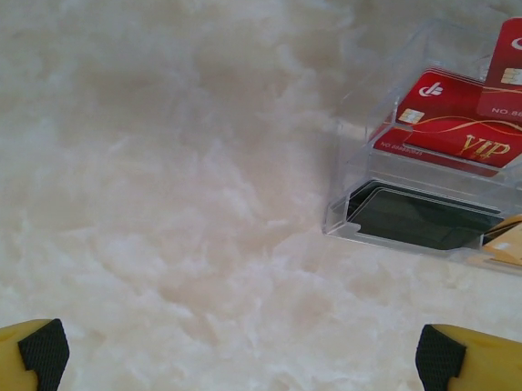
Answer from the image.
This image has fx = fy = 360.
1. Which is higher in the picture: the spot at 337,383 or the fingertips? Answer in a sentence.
The fingertips are higher in the picture.
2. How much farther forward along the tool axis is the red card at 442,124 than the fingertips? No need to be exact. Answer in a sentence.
Measured along the approach axis, the fingertips are short of the red card at 442,124 by 13 cm.
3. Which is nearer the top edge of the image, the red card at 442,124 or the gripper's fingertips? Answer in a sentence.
The red card at 442,124 is nearer the top of the image than the gripper's fingertips.
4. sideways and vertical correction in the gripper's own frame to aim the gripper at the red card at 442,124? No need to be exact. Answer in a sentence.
The in-plane displacement from the gripper axis to the red card at 442,124 amounts to 11 cm right and 3 cm up.
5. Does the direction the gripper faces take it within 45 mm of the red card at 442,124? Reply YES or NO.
NO.
